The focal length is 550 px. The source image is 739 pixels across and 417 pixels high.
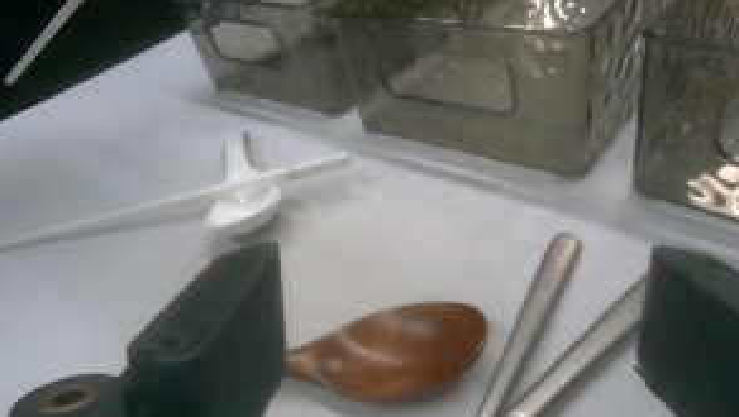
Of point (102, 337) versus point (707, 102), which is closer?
point (707, 102)

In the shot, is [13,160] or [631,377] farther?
[13,160]

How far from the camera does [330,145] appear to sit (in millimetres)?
355

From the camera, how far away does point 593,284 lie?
217 mm

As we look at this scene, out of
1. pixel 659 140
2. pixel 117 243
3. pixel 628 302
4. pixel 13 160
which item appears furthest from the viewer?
pixel 13 160

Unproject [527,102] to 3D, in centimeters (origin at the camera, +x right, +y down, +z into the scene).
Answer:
(7.6, -5.0, 26.0)

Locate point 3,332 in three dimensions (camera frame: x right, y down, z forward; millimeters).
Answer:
(-180, 62, 282)

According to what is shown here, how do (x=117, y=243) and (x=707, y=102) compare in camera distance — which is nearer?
(x=707, y=102)

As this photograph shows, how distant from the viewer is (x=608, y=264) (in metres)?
0.223

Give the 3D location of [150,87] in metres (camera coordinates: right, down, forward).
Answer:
(-0.190, -0.105, 0.504)

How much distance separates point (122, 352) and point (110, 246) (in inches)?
3.53

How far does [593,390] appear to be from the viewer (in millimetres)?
181

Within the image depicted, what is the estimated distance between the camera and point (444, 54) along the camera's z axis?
0.906ft

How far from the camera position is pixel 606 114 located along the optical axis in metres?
0.267

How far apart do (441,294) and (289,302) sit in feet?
0.230

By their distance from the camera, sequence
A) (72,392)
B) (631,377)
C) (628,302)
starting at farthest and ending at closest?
(628,302) > (631,377) > (72,392)

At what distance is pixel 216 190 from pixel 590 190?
0.201 metres

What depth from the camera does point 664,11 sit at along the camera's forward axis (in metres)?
0.212

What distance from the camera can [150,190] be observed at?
1.182 ft

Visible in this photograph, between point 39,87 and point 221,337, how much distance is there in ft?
2.148

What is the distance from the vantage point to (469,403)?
190 mm

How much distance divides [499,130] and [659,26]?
0.090 metres

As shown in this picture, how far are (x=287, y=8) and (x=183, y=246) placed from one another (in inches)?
6.14
